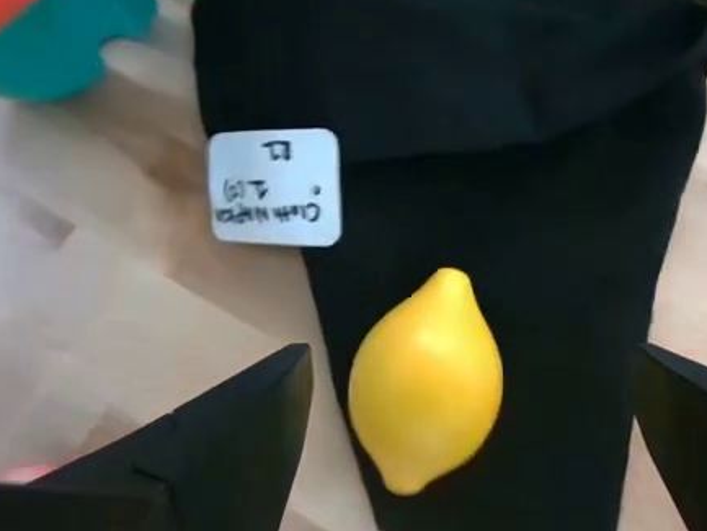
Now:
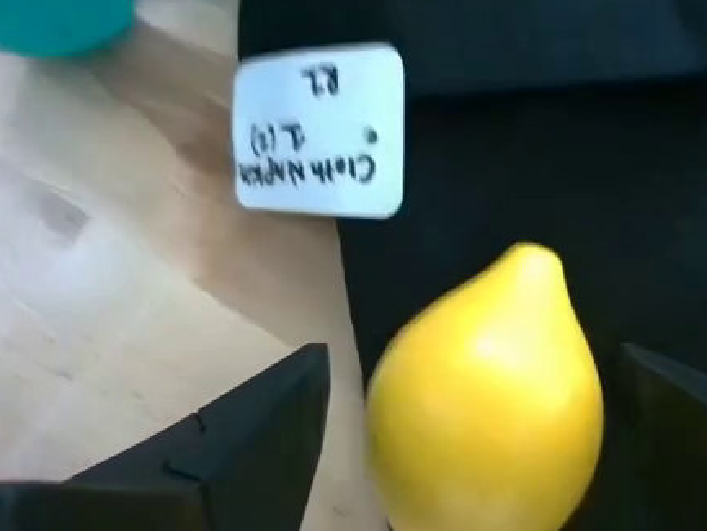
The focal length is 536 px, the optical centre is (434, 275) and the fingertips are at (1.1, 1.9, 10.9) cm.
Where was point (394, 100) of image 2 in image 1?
[333, 167]
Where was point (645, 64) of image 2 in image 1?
[502, 139]
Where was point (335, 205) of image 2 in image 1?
[291, 238]
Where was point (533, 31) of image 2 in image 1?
[430, 120]
